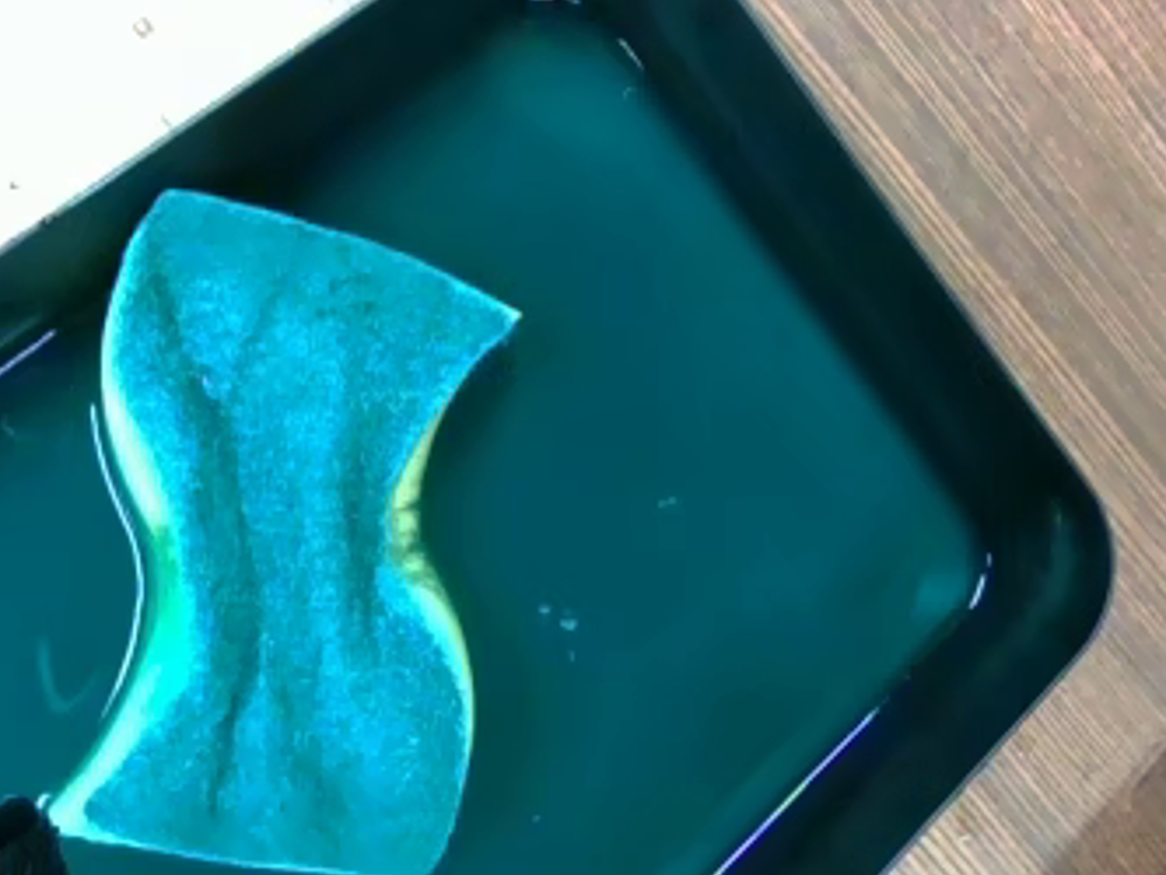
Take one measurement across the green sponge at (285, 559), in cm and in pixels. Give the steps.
Real size ≈ 11.0 cm
Edges: (251, 869), (322, 229)
Apparent size = √((322 − 251)² + (869 − 229)²) = 644 px
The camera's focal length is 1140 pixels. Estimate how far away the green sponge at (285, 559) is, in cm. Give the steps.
Depth = focal length × real size / apparent size = 1140 × 11.0 / 644 = 19.5 cm
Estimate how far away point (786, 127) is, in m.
0.24
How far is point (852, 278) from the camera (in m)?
0.25
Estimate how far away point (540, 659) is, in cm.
24.1
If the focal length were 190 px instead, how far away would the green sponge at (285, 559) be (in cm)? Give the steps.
Depth = focal length × real size / apparent size = 190 × 11.0 / 644 = 3.2 cm
